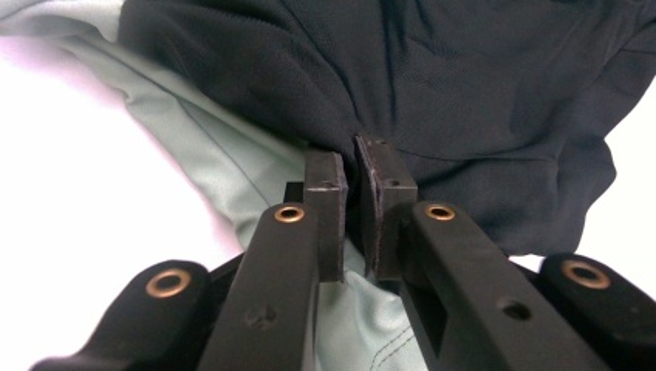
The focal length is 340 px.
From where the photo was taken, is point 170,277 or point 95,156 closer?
point 170,277

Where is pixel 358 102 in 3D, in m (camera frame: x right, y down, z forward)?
(0.012, -0.032, 0.131)

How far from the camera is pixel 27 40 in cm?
10.8

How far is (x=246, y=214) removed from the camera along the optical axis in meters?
0.106

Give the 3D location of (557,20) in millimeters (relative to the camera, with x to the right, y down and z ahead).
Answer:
(127, -92, 185)

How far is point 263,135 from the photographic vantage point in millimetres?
115

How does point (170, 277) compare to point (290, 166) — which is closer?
point (170, 277)

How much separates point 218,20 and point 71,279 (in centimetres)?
9.2

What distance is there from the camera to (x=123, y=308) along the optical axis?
53 mm

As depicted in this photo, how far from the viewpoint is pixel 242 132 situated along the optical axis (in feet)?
0.374

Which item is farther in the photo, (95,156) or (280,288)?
(95,156)

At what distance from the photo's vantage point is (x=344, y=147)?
0.363ft

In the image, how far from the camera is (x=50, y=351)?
3.74 inches

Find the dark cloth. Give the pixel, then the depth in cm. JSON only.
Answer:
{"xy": [432, 76], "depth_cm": 14.7}

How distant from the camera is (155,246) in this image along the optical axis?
11.0 cm

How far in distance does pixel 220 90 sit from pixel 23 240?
2.93 inches

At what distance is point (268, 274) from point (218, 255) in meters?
0.051

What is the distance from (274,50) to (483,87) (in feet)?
0.349
